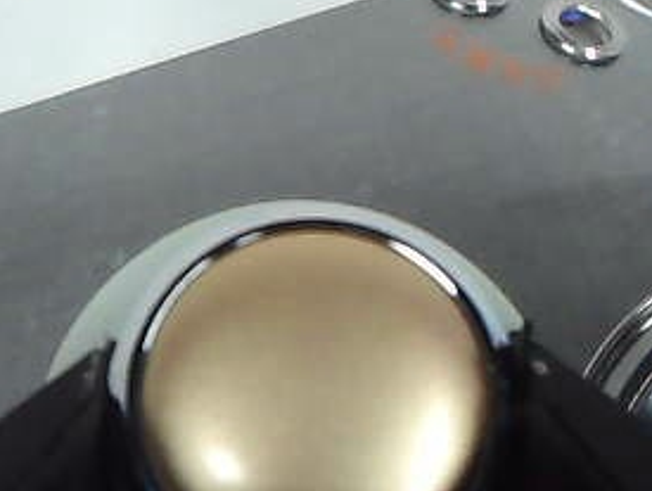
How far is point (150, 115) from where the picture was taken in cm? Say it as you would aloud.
Eighty centimetres

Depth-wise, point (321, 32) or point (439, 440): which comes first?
Point (439, 440)

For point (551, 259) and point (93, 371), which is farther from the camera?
Point (551, 259)

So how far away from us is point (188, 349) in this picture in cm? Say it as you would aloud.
Eleven centimetres

